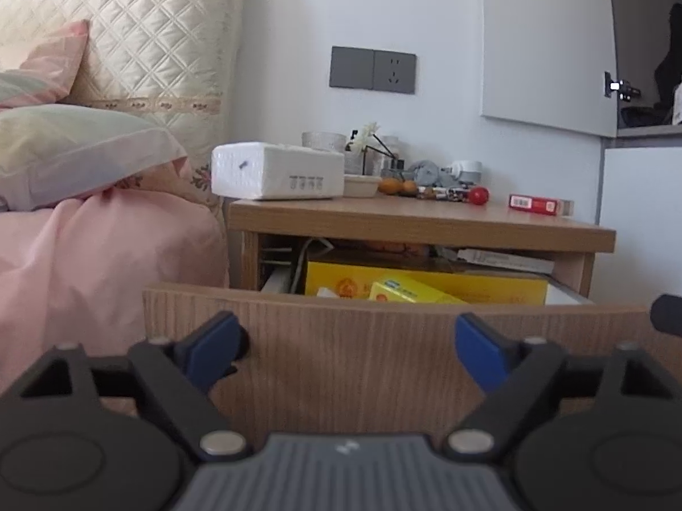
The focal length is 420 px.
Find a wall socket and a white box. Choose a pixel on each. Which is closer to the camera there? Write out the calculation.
Wall socket: at (355, 66), depth ~ 80.2 cm
White box: at (244, 169), depth ~ 42.2 cm
Comparison: 42.2 < 80.2
Answer: white box
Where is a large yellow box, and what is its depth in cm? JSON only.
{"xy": [352, 282], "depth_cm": 41.1}
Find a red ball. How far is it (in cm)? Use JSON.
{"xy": [478, 194], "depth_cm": 61.8}
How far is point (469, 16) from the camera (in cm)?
80.0
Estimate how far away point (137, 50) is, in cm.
63.4
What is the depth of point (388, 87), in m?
0.81
